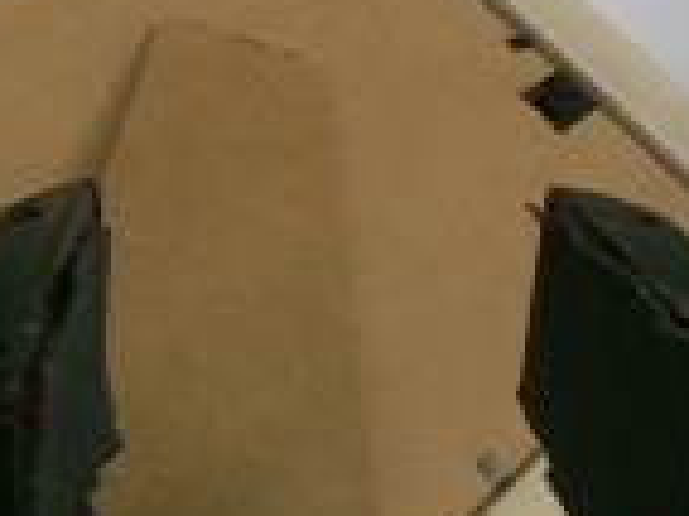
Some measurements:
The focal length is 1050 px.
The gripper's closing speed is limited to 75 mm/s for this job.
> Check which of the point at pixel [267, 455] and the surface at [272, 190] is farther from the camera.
The surface at [272, 190].
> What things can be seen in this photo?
Two dark gripper fingers, a flat brown piece, a brown surface, pale edging, and small dark and grey patches.
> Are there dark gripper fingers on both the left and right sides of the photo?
Yes, a dark finger shows on each side.
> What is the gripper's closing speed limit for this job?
75 mm/s
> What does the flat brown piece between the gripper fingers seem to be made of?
It seems to be made of cardboard or a similar brown board.
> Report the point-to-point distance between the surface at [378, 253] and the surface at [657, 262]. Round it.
14 cm.
